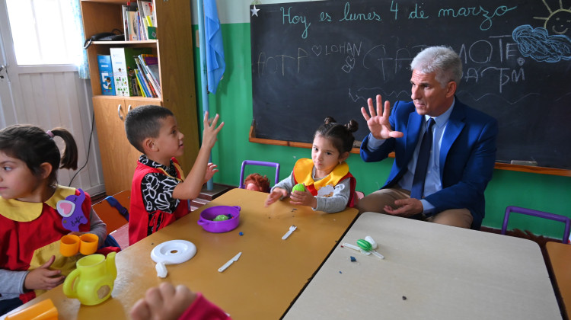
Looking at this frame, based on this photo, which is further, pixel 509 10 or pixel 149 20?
pixel 149 20

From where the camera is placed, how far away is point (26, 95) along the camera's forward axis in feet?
10.1

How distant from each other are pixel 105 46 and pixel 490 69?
3485mm

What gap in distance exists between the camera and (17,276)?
3.84 ft

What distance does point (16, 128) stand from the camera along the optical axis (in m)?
1.33

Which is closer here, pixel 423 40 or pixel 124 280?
pixel 124 280

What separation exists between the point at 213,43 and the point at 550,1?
2625 millimetres

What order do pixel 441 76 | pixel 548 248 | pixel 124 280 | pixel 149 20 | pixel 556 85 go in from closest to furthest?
pixel 124 280, pixel 548 248, pixel 441 76, pixel 556 85, pixel 149 20

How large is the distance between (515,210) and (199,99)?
2982 mm

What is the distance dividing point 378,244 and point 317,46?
7.20 feet

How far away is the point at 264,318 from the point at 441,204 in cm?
135

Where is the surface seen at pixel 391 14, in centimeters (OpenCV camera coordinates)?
(82, -113, 272)

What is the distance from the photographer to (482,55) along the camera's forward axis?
254 centimetres

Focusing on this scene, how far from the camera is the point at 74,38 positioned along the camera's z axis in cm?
336

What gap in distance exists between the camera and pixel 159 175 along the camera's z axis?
145 centimetres

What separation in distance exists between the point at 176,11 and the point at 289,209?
2.60 m

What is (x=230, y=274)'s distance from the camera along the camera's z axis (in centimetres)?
104

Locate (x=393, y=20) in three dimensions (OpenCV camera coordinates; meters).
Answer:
(0.84, -1.09, 2.72)

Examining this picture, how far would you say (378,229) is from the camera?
1.36m

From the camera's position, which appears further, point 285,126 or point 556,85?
point 285,126

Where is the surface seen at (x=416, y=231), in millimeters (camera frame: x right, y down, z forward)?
(507, 275, 1352)

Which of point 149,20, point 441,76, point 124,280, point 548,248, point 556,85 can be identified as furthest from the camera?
point 149,20

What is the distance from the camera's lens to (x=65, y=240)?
107cm
